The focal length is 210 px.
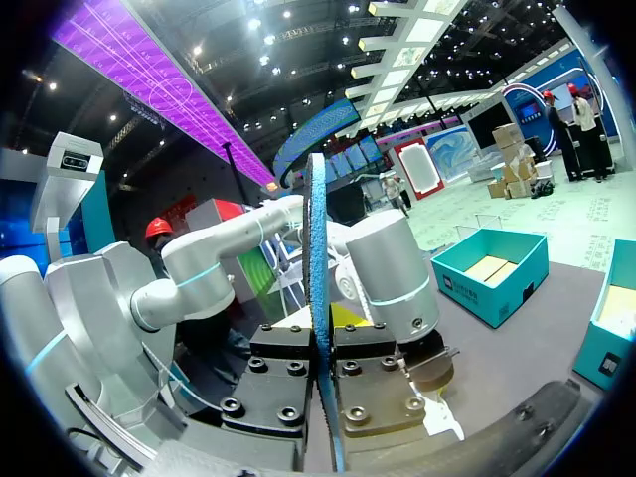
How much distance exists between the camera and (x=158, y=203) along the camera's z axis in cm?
583.5

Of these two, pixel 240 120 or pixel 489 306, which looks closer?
pixel 489 306

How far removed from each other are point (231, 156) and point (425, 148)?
779.1 cm

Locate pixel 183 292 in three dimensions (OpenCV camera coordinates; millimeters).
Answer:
(-302, 139, 370)

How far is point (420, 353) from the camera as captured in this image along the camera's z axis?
10.41 inches

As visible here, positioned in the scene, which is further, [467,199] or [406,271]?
[467,199]

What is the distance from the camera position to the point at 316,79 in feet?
19.650

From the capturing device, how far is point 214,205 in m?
5.034

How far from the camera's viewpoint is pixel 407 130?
25.809 feet

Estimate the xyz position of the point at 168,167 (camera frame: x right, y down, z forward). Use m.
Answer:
(-5.914, -2.349, 6.263)

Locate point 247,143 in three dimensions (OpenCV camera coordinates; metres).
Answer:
(-3.052, -3.479, 7.759)

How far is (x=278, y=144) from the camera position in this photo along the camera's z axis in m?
8.359

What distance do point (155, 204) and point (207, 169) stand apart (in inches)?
97.01

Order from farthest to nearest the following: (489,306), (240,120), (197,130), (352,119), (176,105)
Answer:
(352,119)
(240,120)
(197,130)
(176,105)
(489,306)

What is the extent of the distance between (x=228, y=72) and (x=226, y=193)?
4465 mm

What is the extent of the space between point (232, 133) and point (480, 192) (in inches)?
327.63

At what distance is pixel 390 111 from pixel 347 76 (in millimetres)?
2674

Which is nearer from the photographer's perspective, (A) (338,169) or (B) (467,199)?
(B) (467,199)

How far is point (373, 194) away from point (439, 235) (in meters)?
4.786

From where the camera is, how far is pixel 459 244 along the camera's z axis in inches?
28.41

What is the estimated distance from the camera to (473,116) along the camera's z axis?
5426 millimetres

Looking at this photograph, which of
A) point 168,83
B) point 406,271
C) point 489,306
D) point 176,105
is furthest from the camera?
point 176,105

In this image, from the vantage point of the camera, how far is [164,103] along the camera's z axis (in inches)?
155.61
